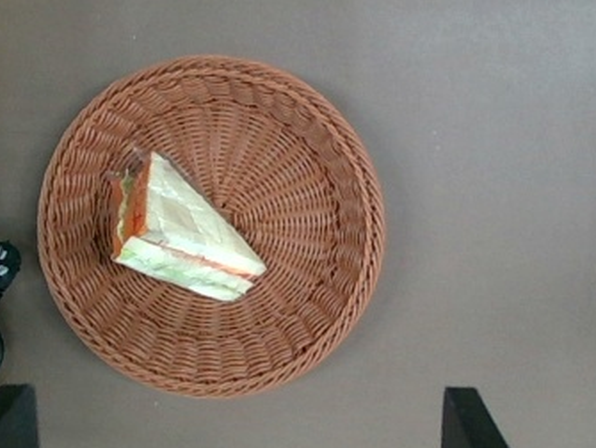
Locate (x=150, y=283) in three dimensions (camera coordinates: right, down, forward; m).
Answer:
(-0.134, 0.053, 0.629)

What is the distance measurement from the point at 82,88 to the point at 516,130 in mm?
397

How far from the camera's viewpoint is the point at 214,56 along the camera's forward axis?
55.5cm

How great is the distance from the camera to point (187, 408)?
2.187ft

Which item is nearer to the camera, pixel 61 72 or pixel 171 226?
pixel 171 226

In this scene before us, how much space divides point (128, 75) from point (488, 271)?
37.7 centimetres

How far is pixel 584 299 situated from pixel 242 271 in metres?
0.33

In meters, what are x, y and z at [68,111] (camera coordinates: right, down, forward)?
(-0.206, -0.102, 0.613)

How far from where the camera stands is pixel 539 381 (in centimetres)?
67.4

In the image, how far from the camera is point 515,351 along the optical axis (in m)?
0.67

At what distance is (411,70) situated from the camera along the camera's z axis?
618mm

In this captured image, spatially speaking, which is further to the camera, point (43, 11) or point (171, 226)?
point (43, 11)

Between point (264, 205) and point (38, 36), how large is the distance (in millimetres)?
251

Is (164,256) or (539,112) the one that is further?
(539,112)

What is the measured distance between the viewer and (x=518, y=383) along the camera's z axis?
674 mm

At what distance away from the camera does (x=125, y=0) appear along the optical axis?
598mm

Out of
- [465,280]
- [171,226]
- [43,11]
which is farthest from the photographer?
[465,280]

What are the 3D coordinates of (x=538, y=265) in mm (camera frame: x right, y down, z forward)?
(227, 39, 654)

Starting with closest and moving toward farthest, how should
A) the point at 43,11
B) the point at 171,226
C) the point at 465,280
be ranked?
the point at 171,226, the point at 43,11, the point at 465,280

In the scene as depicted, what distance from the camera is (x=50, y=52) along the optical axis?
60.3cm

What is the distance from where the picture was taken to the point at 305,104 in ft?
1.85

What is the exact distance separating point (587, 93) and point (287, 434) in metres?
0.43

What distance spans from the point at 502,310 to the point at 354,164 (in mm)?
215
